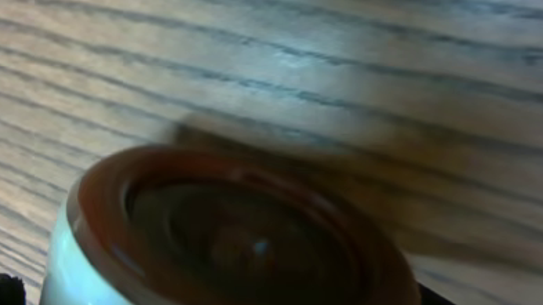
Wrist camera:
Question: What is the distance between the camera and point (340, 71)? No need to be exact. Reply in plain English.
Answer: Point (340, 71) appears at a camera distance of 0.10 m.

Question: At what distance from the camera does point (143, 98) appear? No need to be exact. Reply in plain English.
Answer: Measured from the camera, point (143, 98) is 0.12 m away.

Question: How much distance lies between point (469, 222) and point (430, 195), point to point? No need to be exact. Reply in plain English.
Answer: distance from point (469, 222) to point (430, 195) is roughly 0.01 m

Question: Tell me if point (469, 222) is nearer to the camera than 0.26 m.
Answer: Yep

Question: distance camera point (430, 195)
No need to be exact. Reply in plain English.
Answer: The camera's distance to point (430, 195) comes out to 0.11 m.

